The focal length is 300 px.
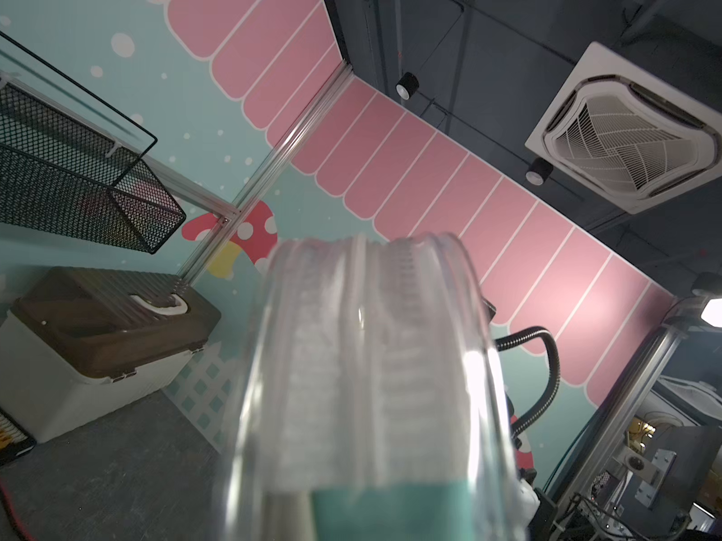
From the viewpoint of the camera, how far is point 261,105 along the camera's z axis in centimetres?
73.6

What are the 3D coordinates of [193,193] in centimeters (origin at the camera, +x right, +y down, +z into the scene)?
(-37.7, -16.5, 70.7)

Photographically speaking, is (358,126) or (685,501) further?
(358,126)

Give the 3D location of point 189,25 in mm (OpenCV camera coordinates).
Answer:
(-289, -389, 522)

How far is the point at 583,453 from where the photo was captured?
61.9 cm

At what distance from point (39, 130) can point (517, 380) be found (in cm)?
93.9

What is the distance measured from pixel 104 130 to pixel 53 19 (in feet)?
0.45

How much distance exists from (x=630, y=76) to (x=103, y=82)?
207.6 cm

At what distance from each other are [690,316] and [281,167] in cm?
102.5

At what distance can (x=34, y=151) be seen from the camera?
44.6 cm

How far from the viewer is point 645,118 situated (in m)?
1.49

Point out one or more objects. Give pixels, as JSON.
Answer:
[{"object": "pouch", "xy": [365, 365]}]

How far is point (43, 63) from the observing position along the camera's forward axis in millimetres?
417

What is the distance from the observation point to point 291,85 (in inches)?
30.37

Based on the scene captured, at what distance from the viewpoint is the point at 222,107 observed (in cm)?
65.8

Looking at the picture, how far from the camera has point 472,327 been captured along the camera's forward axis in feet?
0.20

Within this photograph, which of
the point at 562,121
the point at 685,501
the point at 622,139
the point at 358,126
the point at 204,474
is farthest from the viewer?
the point at 562,121

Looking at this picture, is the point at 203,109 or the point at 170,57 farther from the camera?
the point at 203,109
